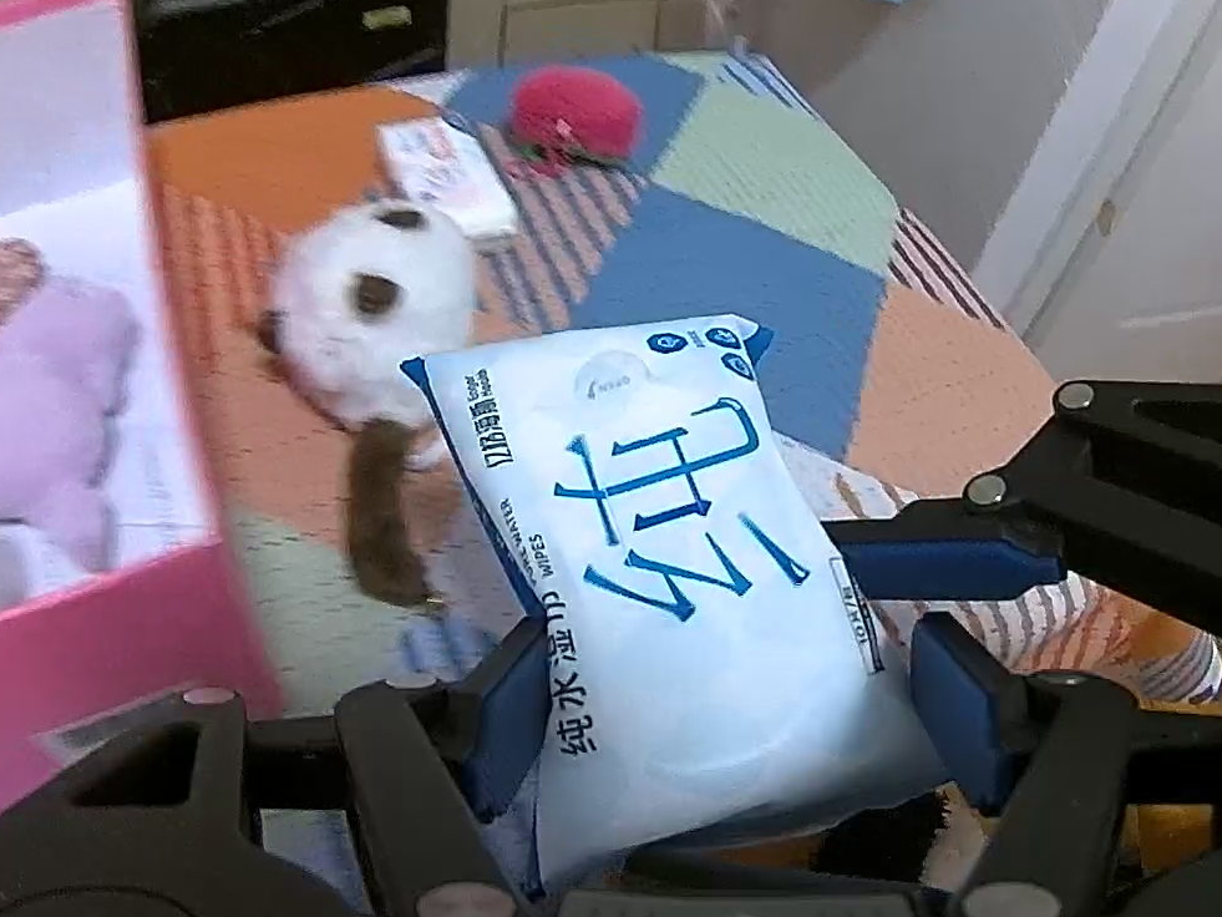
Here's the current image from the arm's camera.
Which side of the lilac plush would you tap to send it toward the middle of the picture, left or right? Left
Of the two sideways gaps around the white plush toy, is the gap to the left border the larger one? No
If you're looking at the lilac plush in the image and want to look at the fuzzy pink pouch next, which way do you shift your gaze, right or left? Right
Would pushing the white plush toy to the left, as seen from the camera, move it toward the fuzzy pink pouch? No
If the image is read out row by row starting from the top, is the fuzzy pink pouch reached before the white plush toy? Yes
